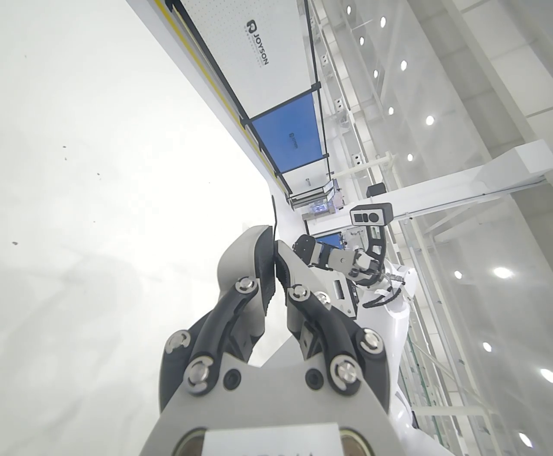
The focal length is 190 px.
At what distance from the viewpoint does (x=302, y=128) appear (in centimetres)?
225.0

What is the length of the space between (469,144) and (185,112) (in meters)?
3.71

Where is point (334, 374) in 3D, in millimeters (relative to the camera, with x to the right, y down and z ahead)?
(19, 43, 58)

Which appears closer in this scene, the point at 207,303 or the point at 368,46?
the point at 207,303

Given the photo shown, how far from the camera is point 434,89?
9.329 ft

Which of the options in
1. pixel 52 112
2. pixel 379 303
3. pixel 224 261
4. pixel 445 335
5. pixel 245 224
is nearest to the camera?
pixel 224 261

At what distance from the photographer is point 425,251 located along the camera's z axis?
379.1cm

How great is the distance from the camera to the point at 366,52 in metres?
3.97

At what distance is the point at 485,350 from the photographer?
3108 millimetres

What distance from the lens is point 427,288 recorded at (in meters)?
3.88

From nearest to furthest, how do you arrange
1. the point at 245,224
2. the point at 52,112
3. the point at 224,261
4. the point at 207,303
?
the point at 224,261 < the point at 52,112 < the point at 207,303 < the point at 245,224

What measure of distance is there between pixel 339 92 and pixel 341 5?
180.9 cm

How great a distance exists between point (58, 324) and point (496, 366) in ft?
16.59

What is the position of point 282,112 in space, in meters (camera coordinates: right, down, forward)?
(0.132, -1.276, 2.031)

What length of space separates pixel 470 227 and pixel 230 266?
13.918 feet

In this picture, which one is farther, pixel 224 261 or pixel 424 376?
pixel 424 376

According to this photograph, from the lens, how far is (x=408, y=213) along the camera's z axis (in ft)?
8.44

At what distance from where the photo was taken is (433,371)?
12.709 ft

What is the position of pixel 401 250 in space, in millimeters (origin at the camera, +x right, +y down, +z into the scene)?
(2851, 398, 4172)

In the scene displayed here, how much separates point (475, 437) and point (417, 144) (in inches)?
202.33

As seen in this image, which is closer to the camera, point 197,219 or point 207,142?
point 197,219

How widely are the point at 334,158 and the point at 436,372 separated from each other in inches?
189.37

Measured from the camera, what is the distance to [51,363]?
13.2cm
